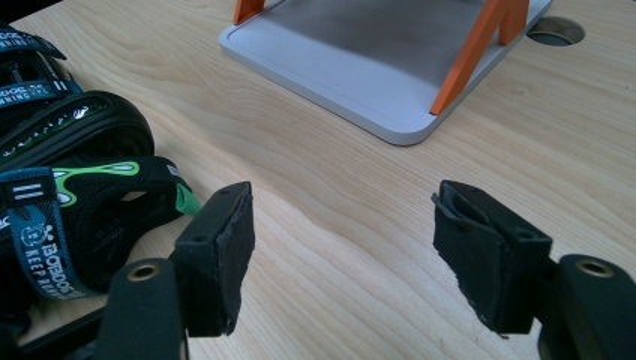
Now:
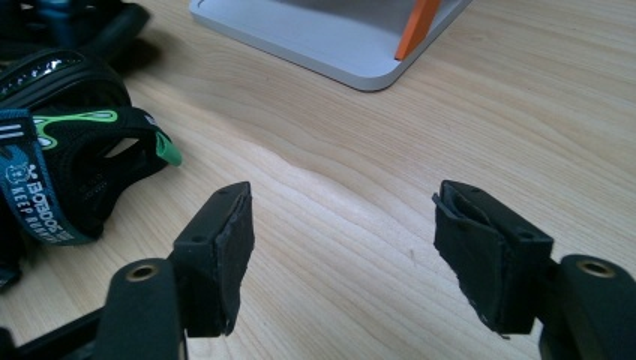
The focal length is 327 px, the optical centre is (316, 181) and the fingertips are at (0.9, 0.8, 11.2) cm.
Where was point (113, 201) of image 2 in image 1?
[127, 251]
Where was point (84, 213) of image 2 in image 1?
[97, 268]
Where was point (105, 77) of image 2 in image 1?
[131, 122]
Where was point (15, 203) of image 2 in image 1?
[29, 265]
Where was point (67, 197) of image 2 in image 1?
[81, 256]
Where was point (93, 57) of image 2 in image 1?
[120, 101]
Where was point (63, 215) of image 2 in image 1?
[76, 275]
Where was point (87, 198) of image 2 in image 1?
[103, 246]
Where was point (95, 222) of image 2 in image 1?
[106, 277]
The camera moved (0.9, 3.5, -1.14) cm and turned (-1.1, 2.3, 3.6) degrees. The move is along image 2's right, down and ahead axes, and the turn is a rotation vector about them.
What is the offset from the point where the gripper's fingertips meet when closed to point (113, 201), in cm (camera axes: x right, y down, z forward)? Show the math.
Match in image 1: (127, 251)
Lens distortion: small
With the camera's turn undone = (127, 251) rotated by (1.1, -2.3, -3.6) degrees = (115, 258)
Shift in y = 258 - 201 = 57 px
Pixels from centre = 258 - 181 = 77 px
Depth = (focal length · move down - pixels from centre · move ahead) / shift = (327 · 3.5 - 77 · (-1.14)) / 57 = (1144.5 - (-87.78)) / 57 = 1232.28 / 57 = 21.6 cm
Right of the camera ≈ -13.6 cm
Down from the camera ≈ 1.4 cm
Offset = (right, down, depth) - fingertips = (-13.6, 1.4, 21.6) - (0.9, 0.8, 11.2) = (-14.5, 0.6, 10.4) cm
Between the fingers? no
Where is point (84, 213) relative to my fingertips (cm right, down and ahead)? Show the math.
Match in image 1: (97, 268)
Lens distortion: small
With the camera's turn undone = (97, 268) rotated by (1.1, -2.3, -3.6) degrees = (85, 278)
Shift in y = 278 - 213 = 65 px
Pixels from centre = 278 - 181 = 97 px
Depth = (focal length · move down - pixels from centre · move ahead) / shift = (327 · 3.5 - 97 · (-1.14)) / 65 = (1144.5 - (-110.58)) / 65 = 1255.08 / 65 = 19.3 cm
Right of the camera ≈ -13.9 cm
Down from the camera ≈ 1.9 cm
Offset = (right, down, depth) - fingertips = (-13.9, 1.9, 19.3) - (0.9, 0.8, 11.2) = (-14.8, 1.1, 8.1) cm
Between the fingers? no
